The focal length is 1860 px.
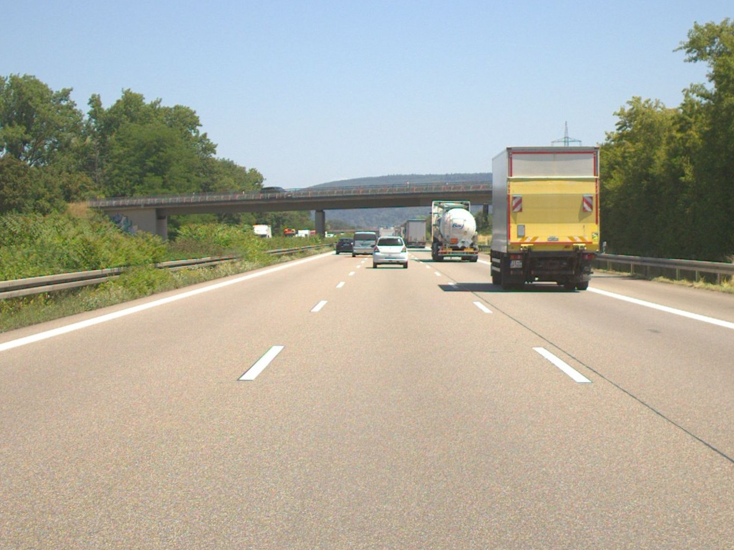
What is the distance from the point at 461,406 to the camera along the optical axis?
1645 centimetres

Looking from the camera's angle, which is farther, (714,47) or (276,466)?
(714,47)

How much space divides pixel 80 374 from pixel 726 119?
5098 cm

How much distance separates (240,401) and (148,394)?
113cm

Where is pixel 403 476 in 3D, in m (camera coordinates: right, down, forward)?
(0.23, 1.26, 11.64)

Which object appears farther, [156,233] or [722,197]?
[722,197]

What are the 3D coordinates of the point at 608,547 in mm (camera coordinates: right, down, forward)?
(1177, 1320, 9060)

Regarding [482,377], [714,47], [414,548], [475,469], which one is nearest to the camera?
[414,548]

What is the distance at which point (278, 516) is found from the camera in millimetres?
9938

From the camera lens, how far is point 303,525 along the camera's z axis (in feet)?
31.8

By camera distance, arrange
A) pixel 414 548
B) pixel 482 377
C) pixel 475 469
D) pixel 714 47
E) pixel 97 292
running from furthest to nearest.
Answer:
1. pixel 714 47
2. pixel 97 292
3. pixel 482 377
4. pixel 475 469
5. pixel 414 548

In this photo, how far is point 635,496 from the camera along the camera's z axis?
1087 centimetres

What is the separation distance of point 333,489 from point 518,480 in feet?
3.96

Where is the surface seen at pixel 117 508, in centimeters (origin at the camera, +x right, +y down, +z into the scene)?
(-138, 128, 1031)

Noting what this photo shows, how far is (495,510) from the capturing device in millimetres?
10272

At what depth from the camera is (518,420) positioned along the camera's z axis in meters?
15.2

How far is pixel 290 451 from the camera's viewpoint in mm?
12953

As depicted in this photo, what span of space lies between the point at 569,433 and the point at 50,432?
12.9ft

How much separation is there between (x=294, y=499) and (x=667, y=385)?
8.90 m

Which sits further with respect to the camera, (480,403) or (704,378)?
(704,378)

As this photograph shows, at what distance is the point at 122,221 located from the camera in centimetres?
5249

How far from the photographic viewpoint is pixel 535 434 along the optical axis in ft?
46.4

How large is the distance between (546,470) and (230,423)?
3.62 meters
